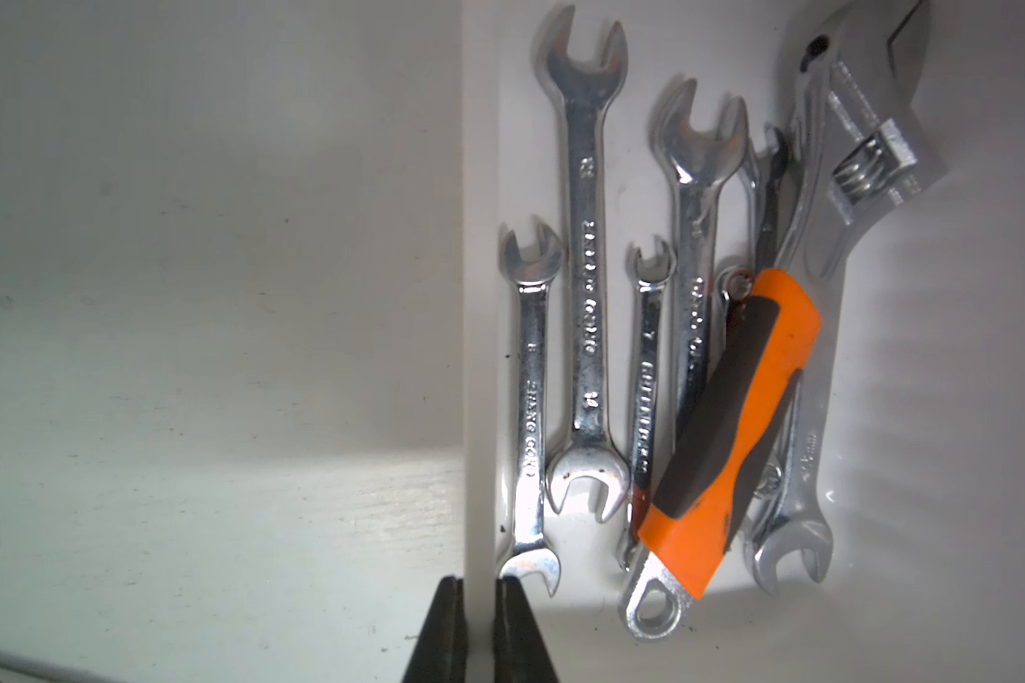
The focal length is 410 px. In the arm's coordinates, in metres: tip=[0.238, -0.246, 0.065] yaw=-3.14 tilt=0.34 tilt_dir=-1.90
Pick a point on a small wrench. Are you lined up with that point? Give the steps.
Small wrench: at (648, 284)
Where the gripper would land: (487, 595)
Gap right in the image ~ 0.061 m
Gap up in the image ~ 0.068 m
Image right, in the arm's axes = (cos(yaw), sin(yaw)) = (cos(-3.14), sin(-3.14)) = (-1.000, -0.002)
Image up, in the arm's axes = (-sin(yaw), cos(yaw)) = (0.002, -1.000)
Move = gap right * image right + gap up * image up = 0.061 * (-1.000, -0.002) + 0.068 * (0.002, -1.000) = (-0.061, -0.068) m
New position = tip + move = (0.238, -0.246) + (-0.061, -0.068) = (0.177, -0.314) m
Length of the move = sqrt((-0.061)**2 + (-0.068)**2) = 0.091 m
Lined up (within 0.02 m)? 0.091 >= 0.02, so no
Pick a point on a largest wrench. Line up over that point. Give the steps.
Largest wrench: at (869, 159)
Where the gripper would land: (487, 595)
Gap right in the image ~ 0.130 m
Gap up in the image ~ 0.105 m
Image right, in the arm's axes = (cos(yaw), sin(yaw)) = (cos(-3.14), sin(-3.14)) = (-1.000, -0.002)
Image up, in the arm's axes = (-sin(yaw), cos(yaw)) = (0.002, -1.000)
Move = gap right * image right + gap up * image up = 0.130 * (-1.000, -0.002) + 0.105 * (0.002, -1.000) = (-0.130, -0.105) m
New position = tip + move = (0.238, -0.246) + (-0.130, -0.105) = (0.108, -0.351) m
Length of the move = sqrt((-0.130)**2 + (-0.105)**2) = 0.167 m
Already lined up (within 0.02 m)? 0.167 >= 0.02, so no
